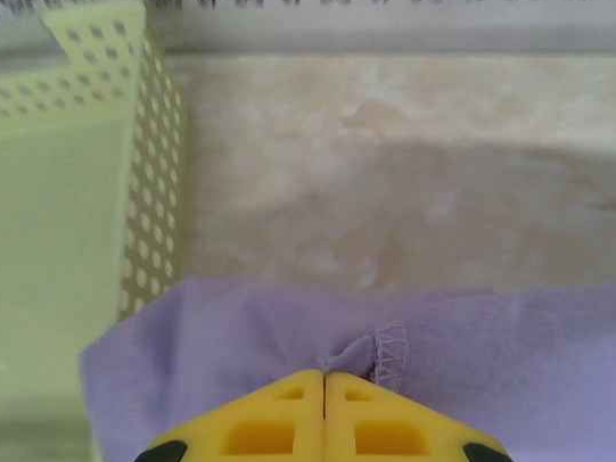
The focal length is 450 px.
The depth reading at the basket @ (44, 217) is 30 cm.
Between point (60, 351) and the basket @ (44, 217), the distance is 9 cm.
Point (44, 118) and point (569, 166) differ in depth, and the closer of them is point (569, 166).
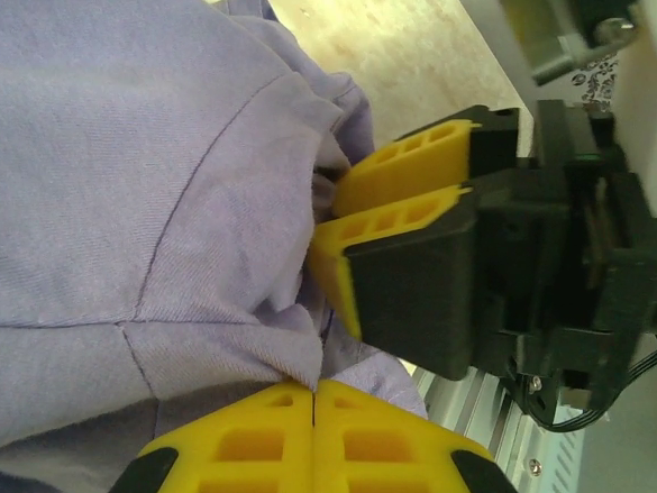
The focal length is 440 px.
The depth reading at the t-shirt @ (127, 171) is 10 cm.
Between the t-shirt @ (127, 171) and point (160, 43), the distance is 4 cm.
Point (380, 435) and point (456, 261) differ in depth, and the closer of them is point (380, 435).
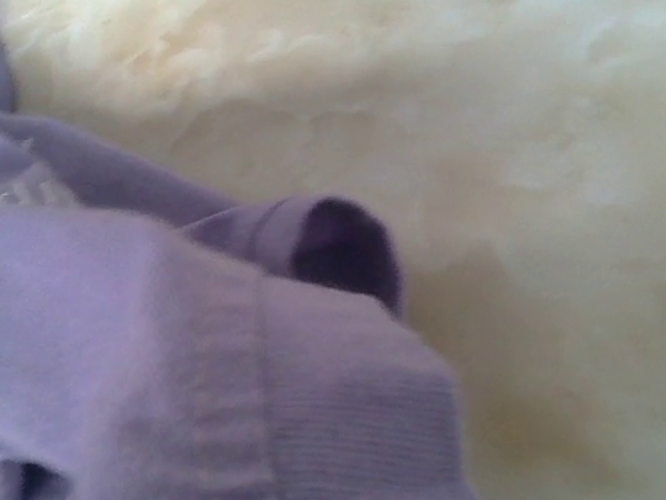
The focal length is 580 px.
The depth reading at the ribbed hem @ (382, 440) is 7 cm.
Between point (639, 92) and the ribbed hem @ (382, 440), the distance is 11 cm.
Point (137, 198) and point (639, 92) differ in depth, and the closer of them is point (639, 92).
